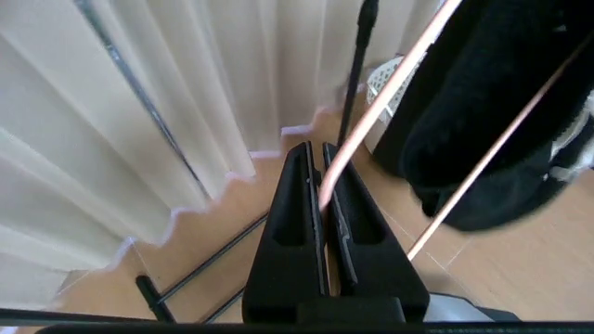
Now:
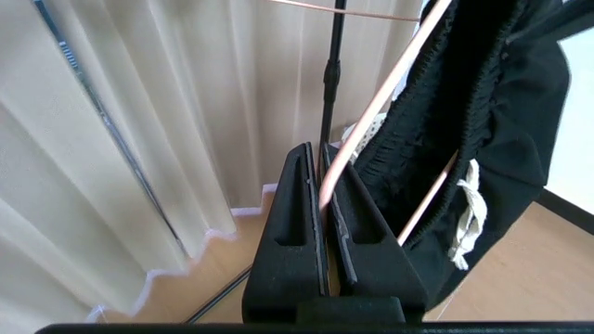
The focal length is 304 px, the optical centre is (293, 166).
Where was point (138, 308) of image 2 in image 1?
[165, 240]
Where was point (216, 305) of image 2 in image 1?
[239, 244]
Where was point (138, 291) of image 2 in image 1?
[163, 227]
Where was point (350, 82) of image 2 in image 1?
[384, 16]
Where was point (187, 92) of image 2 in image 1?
[203, 28]
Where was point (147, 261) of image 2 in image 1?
[170, 200]
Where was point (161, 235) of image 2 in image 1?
[183, 176]
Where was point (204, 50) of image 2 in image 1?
out of view
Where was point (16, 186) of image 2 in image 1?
[36, 128]
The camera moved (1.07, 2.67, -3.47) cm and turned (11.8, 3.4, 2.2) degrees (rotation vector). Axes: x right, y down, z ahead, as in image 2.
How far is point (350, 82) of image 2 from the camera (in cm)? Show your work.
Same point in image 1: (384, 16)
Lens distortion: small
Corrected for the turn = (384, 16) rotated by (-11.8, -3.4, -2.2) degrees = (355, 86)
Disparity in x = 355 - 350 = 5 px, too small to triangulate
Depth by eye ~ 112.9 cm
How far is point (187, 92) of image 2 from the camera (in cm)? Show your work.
Same point in image 1: (203, 28)
Lens distortion: small
Corrected for the turn = (203, 28) rotated by (-11.8, -3.4, -2.2) degrees = (186, 100)
Disparity in y = 100 - 92 = 8 px, too small to triangulate
Depth by eye ~ 72.6 cm
